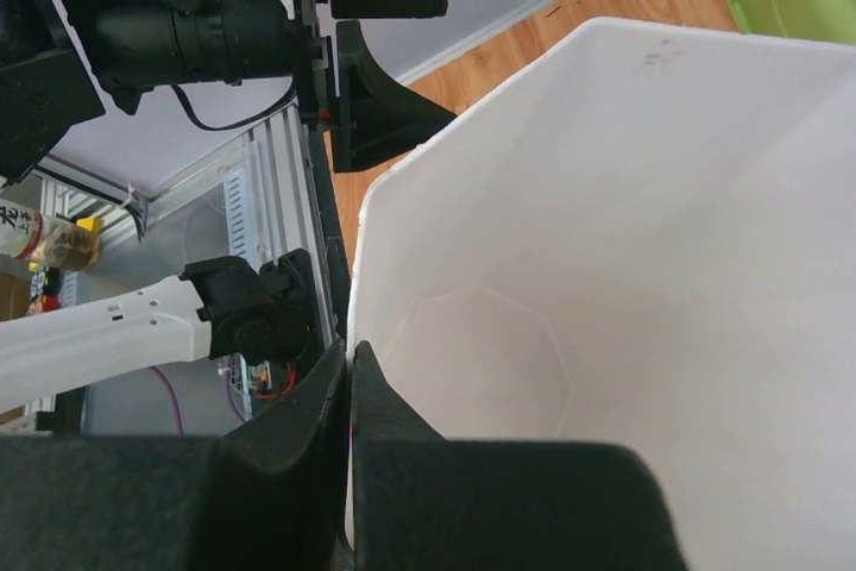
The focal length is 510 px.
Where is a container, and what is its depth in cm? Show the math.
Location: (7, 228)
Edge pixels: (20, 259), (34, 209)
Size in pixels = √((34 − 20)² + (259 − 209)²) = 52 px
True size ≈ 7.3 cm
Depth = focal length × true size ÷ size in pixels = 510 × 7.3 ÷ 52 = 71.6 cm
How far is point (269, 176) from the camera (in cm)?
66.0
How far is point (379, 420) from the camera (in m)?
0.087
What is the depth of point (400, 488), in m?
0.032
